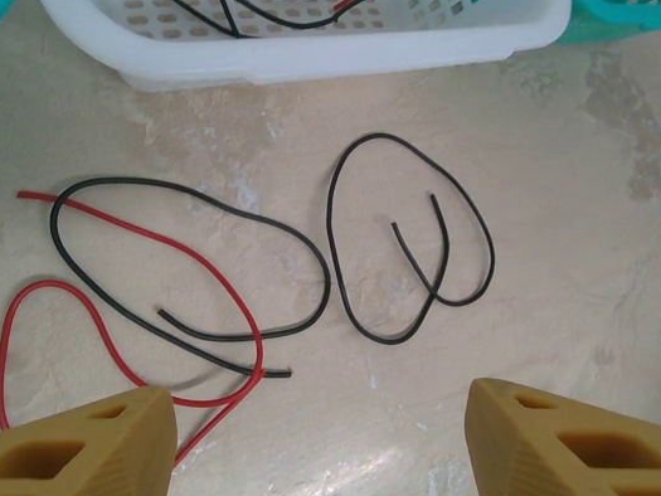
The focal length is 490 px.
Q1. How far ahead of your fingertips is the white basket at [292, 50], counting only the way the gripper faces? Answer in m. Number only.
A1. 0.125

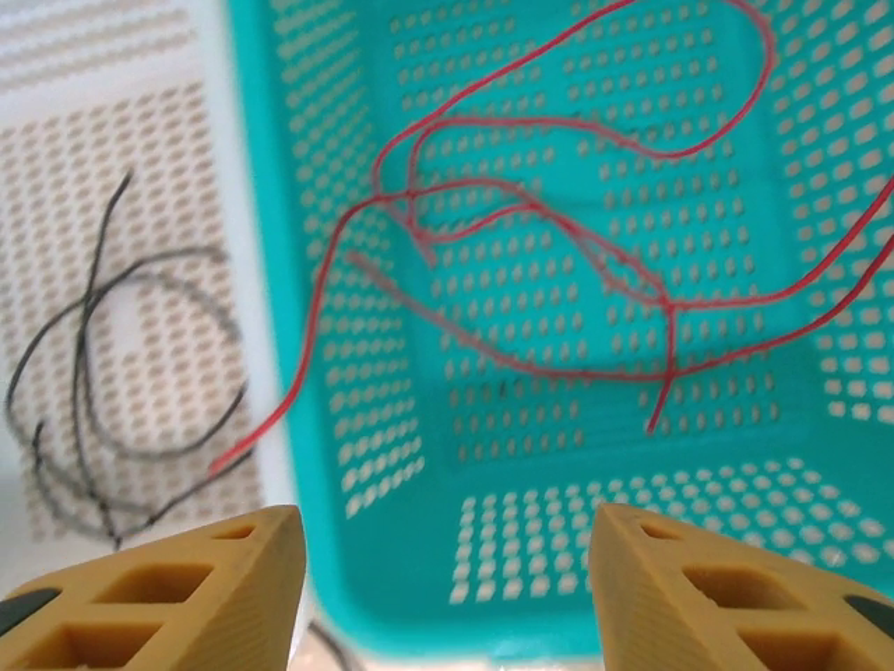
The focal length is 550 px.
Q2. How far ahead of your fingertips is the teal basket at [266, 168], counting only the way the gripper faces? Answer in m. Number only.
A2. 0.146

